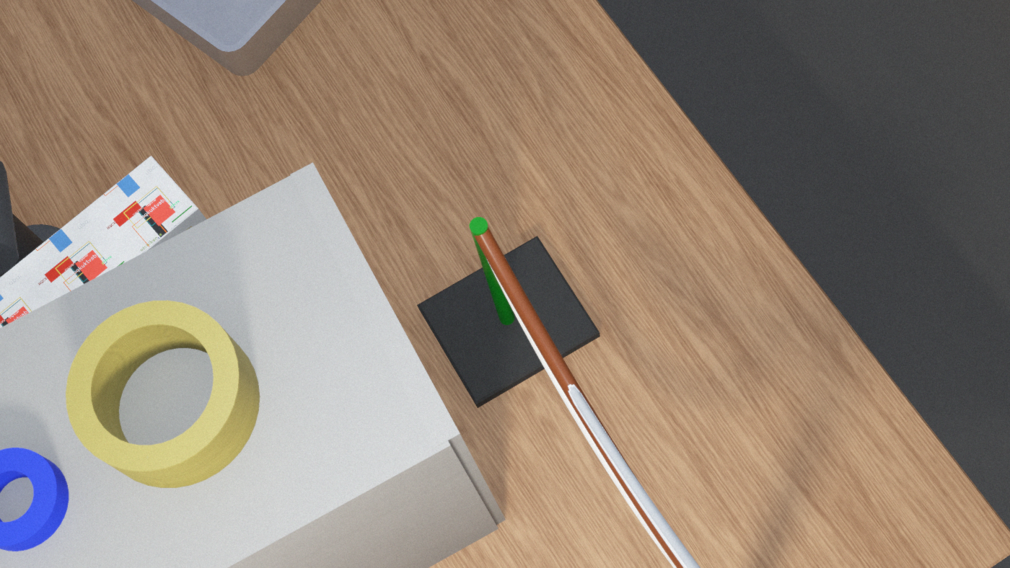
How far back from the lens is the surface at x=521, y=557 in m? Just the number.
Answer:
1.12
is the surface at x=656, y=40 nearer to camera compared to the surface at x=22, y=213
True or false?
Answer:
false
What's the depth of the surface at x=296, y=22 in this frame in m? Just the number.
Answer:
1.31
What is the depth value of the surface at x=610, y=119 in m? Just the number.
Answer:
1.24
Estimate how far from the lens the surface at x=449, y=290 is. In m, please. Just the number.
Answer:
1.19
